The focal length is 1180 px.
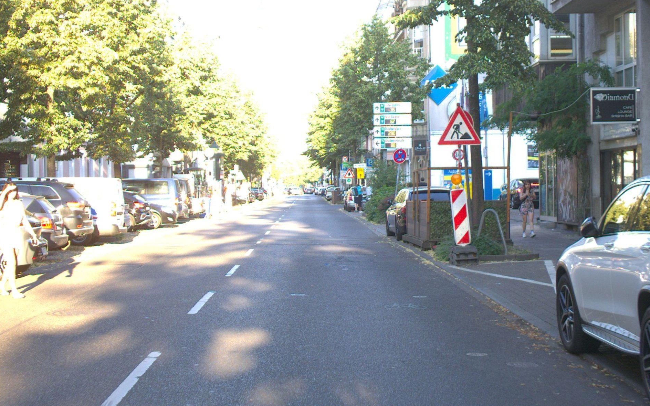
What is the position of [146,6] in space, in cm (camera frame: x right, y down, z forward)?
(-504, -555, 3339)

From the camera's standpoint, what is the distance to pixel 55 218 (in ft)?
81.2

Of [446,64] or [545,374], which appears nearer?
[545,374]

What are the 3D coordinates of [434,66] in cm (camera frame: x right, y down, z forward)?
(532, -661, 5742)

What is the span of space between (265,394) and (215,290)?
850cm

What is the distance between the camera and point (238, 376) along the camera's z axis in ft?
30.6

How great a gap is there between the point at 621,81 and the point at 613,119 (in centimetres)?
260

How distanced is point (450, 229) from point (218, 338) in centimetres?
1564

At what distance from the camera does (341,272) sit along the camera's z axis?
824 inches

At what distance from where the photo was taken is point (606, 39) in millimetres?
29792

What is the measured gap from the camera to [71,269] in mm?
22886

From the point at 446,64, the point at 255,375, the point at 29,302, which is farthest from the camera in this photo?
the point at 446,64

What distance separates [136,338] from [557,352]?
4.07 meters

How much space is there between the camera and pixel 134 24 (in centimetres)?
3460

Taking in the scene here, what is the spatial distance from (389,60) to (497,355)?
49103mm

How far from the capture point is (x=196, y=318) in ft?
44.0

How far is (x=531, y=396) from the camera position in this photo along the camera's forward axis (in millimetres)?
8607

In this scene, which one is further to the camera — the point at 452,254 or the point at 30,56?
the point at 30,56

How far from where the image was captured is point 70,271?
2242 centimetres

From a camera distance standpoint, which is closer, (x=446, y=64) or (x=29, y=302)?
(x=29, y=302)

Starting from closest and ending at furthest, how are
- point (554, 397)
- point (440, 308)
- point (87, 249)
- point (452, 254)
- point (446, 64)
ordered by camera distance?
point (554, 397)
point (440, 308)
point (452, 254)
point (87, 249)
point (446, 64)

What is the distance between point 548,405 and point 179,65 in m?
36.4

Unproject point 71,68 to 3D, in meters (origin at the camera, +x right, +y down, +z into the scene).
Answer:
(-6.95, -3.66, 32.30)
